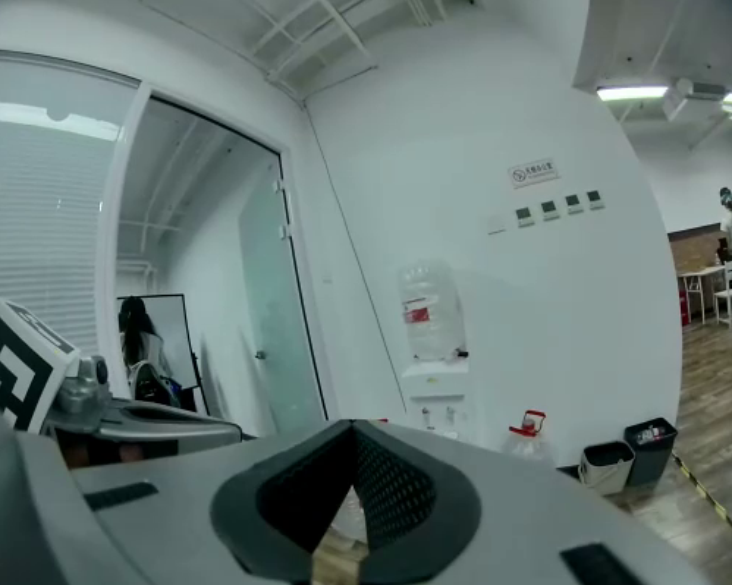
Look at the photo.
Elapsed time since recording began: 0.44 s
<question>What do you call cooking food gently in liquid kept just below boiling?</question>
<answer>Simmering.</answer>
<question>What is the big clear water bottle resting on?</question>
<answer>The big clear bottle is sitting on top of a white water dispenser.</answer>
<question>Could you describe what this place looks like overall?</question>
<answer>It is an indoor office-like space with white walls, exposed ceiling pipes and a wood-look floor. A glass-fronted room is on the left, a water dispenser and bins stand along the wall, and grey gripper parts fill the foreground. A few people can be seen in the background.</answer>
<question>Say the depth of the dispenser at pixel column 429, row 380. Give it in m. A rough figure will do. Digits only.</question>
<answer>0.9</answer>
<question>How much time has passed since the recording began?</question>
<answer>0.44 s have passed since the recording began.</answer>
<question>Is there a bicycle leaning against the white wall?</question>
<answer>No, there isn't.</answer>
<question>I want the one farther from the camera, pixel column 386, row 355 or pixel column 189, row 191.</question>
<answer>pixel column 189, row 191</answer>
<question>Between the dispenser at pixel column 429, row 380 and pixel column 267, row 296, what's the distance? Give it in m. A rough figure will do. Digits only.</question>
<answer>1.2</answer>
